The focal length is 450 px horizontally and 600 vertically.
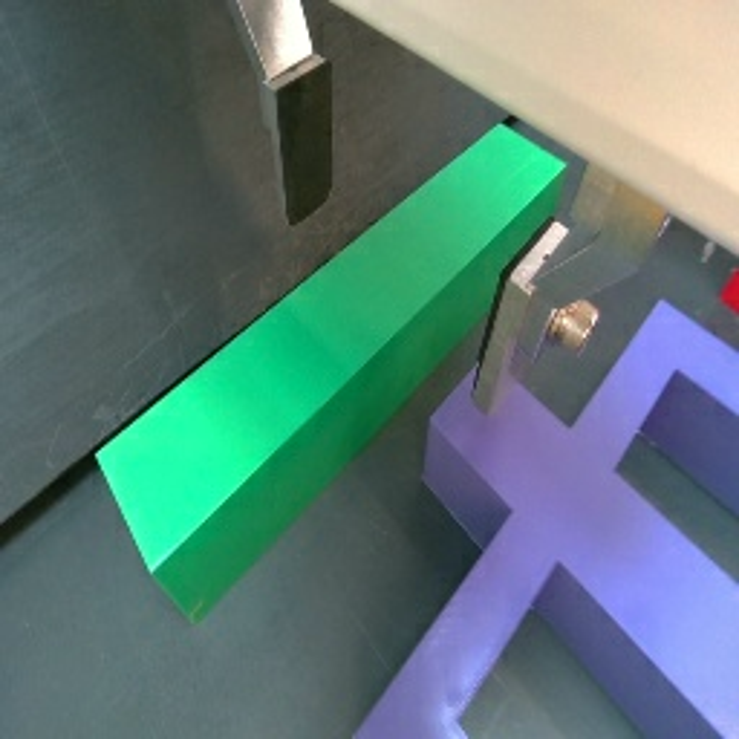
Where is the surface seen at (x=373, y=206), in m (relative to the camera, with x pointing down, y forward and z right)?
(-0.062, 0.223, 0.006)

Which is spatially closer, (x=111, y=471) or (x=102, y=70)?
(x=111, y=471)

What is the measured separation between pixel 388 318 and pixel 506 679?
0.093 m

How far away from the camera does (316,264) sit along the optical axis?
0.209 m

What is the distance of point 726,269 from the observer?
217mm

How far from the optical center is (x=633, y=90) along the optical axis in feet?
0.184

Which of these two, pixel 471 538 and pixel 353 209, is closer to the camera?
pixel 471 538

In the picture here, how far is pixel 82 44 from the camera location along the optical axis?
6.37 inches

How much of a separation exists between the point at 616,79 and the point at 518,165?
152 millimetres

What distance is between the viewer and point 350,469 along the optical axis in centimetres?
17.1

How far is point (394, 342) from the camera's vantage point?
0.156m

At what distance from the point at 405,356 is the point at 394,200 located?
0.087 meters

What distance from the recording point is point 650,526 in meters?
0.127

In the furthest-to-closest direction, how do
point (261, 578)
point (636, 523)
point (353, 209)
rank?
point (353, 209) → point (261, 578) → point (636, 523)

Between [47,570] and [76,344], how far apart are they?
0.196ft

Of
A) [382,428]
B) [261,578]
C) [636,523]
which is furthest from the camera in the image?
[382,428]

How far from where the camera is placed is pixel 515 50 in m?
0.063

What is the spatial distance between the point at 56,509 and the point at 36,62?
0.119 m

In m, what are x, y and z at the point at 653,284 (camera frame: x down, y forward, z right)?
(-0.032, 0.214, 0.140)

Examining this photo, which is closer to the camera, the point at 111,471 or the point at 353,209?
the point at 111,471

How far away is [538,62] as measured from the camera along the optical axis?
2.44 inches

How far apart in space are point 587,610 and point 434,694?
4.8 centimetres

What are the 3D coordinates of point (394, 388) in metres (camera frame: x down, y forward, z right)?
(0.004, 0.173, 0.013)
